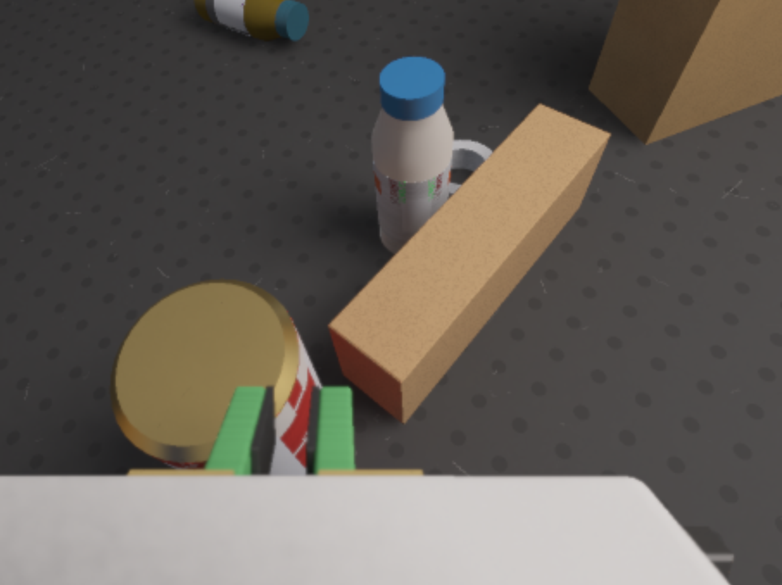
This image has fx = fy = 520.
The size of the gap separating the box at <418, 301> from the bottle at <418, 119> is 1 centimeter.
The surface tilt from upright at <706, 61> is 0°.
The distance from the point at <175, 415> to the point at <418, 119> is 17 centimeters.
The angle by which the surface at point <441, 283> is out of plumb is 90°.
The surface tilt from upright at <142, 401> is 90°.
